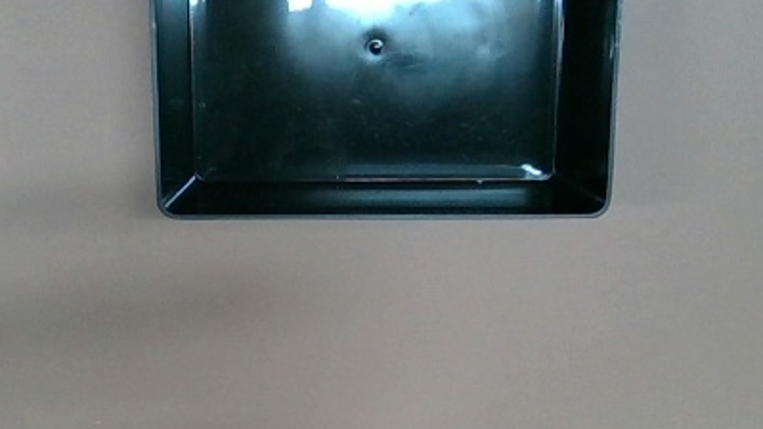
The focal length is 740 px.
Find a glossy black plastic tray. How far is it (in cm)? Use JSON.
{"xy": [387, 35], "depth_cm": 59.6}
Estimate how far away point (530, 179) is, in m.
0.616
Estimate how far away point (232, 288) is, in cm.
63.4
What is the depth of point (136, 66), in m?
0.599
